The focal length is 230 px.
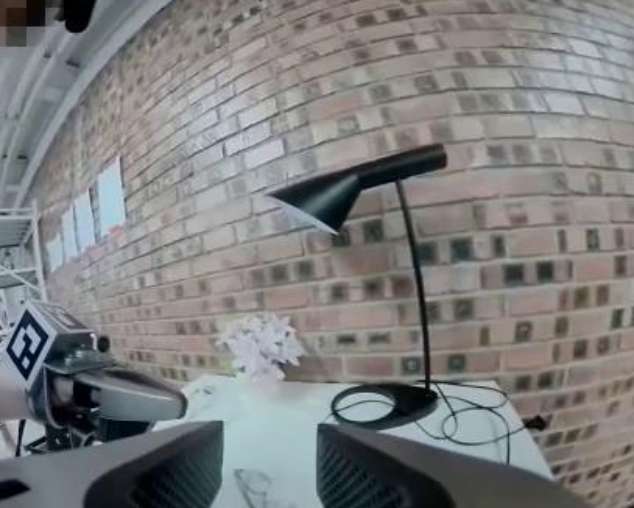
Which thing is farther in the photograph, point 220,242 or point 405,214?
point 220,242

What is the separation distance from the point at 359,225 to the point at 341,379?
14.48 inches

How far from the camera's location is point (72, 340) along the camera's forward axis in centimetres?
13.4

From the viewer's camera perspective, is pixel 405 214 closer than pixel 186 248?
Yes

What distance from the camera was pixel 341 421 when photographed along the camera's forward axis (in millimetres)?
365

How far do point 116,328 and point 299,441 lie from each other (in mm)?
996

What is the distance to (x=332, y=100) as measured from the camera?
0.532m

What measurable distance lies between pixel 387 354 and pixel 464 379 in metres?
0.192

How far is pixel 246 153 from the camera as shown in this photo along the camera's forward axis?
0.592 meters

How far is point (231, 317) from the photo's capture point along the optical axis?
0.606 m

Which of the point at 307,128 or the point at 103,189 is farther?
the point at 103,189

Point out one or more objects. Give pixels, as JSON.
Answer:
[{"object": "glasses", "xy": [268, 500]}]

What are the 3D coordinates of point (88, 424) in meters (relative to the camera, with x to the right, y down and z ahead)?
(-0.213, 0.152, 0.116)

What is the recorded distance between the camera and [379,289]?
0.509 m

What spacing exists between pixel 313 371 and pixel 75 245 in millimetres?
1375

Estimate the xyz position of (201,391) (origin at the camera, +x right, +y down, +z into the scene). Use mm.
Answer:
(-309, 371, 512)

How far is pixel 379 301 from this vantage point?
50.8 centimetres

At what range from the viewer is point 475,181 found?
0.456m
